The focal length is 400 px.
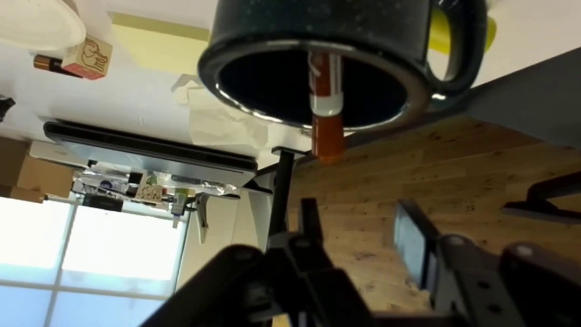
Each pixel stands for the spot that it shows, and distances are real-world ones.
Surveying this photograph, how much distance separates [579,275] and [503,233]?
1.911 metres

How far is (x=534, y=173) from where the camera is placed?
1.713 metres

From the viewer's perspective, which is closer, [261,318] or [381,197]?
[261,318]

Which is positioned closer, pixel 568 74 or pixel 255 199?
pixel 568 74

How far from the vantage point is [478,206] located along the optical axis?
1.920 metres

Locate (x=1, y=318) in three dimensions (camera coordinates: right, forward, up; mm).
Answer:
(-2449, 3329, -1313)

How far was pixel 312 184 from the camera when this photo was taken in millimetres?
3361

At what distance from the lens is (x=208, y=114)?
491mm

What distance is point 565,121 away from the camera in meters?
0.913

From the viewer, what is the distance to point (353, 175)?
2.893 meters

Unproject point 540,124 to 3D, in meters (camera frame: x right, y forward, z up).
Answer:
(0.589, 0.942, 0.093)

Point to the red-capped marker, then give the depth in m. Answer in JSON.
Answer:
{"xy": [327, 106], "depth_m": 0.197}

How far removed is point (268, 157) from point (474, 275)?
64.0cm

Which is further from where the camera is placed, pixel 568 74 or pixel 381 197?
pixel 381 197

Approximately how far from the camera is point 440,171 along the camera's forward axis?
219.3cm

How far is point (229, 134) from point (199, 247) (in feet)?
12.048

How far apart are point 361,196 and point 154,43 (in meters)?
2.486

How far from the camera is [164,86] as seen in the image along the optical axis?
469 mm
